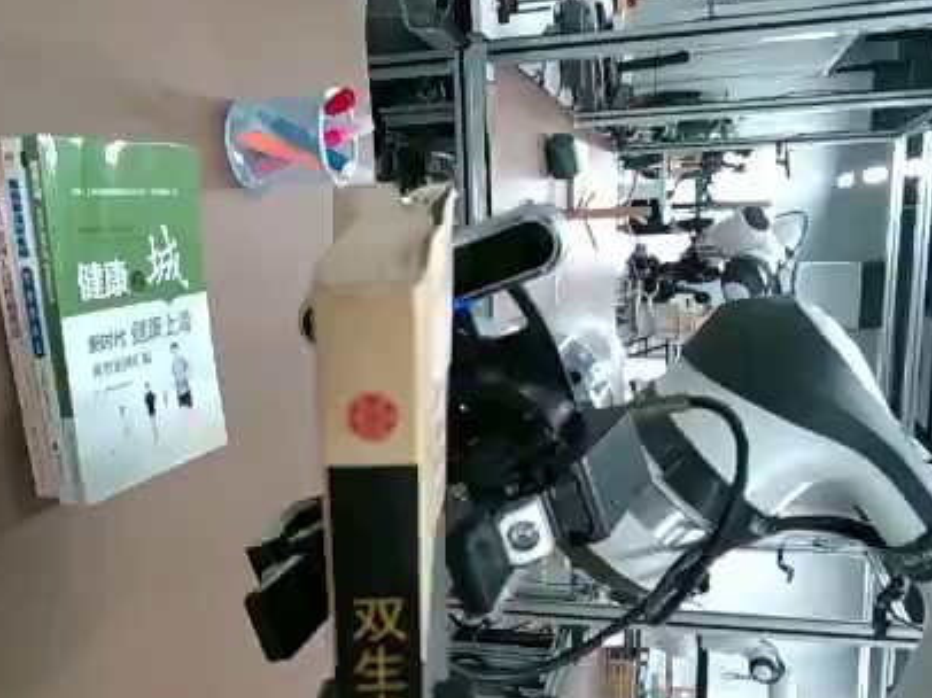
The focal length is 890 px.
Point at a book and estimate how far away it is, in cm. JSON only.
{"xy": [115, 203], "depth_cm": 60.7}
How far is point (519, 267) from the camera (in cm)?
38.4
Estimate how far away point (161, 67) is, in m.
0.728
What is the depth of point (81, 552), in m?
0.647
